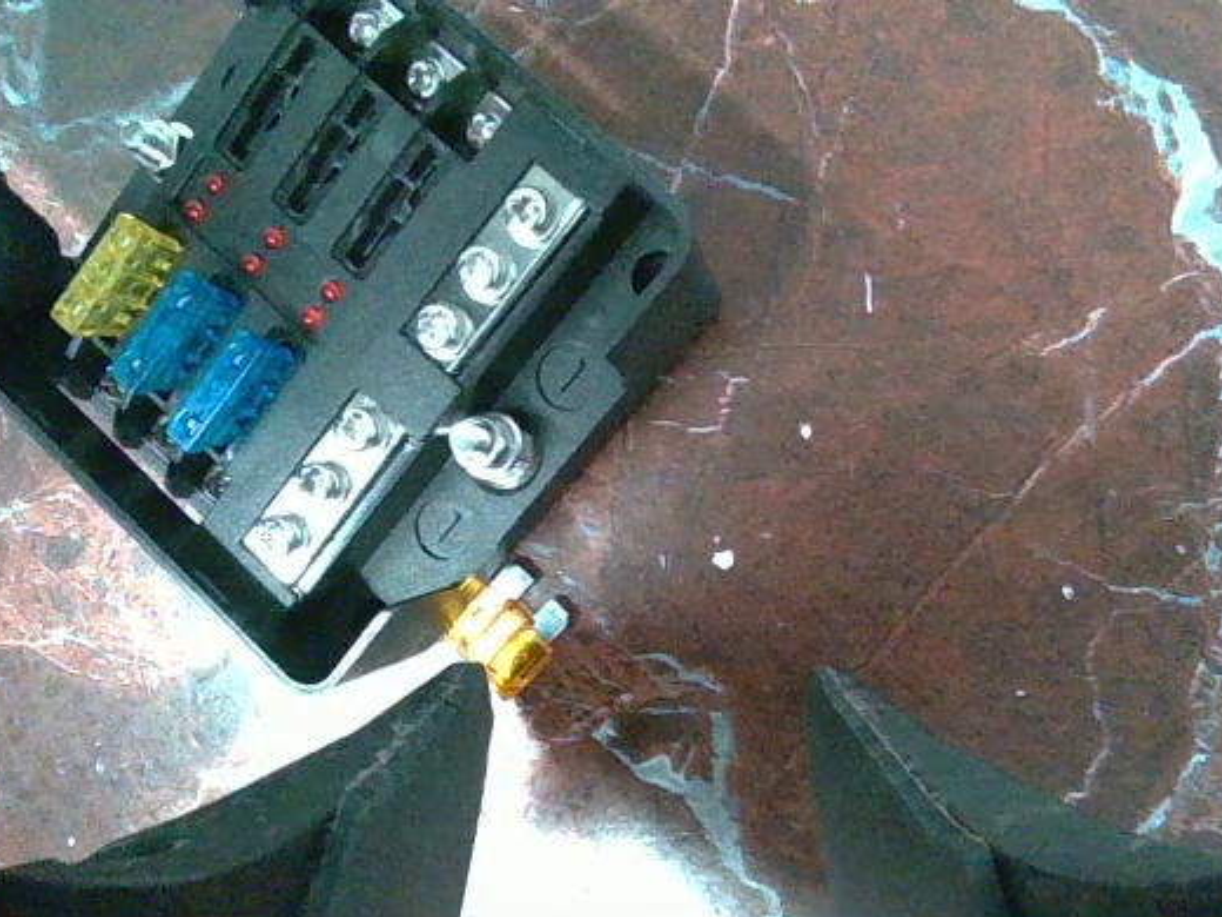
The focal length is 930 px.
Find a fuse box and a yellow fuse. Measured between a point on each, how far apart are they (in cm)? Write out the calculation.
Fuse box: pixel (381, 288), depth ~ 12.8 cm
Yellow fuse: pixel (132, 259), depth ~ 13.0 cm
Offset in the image plane ~ 3.6 cm
Depth offset = 13.0 - 12.8 = 0.2 cm
Straight-line distance = sqrt(offset in the image plane**2 + depth offset**2) = sqrt(3.6**2 + 0.2**2) = 3.6 cm
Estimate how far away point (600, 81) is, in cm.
14.9
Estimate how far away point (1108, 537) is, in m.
0.143
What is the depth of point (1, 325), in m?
0.138
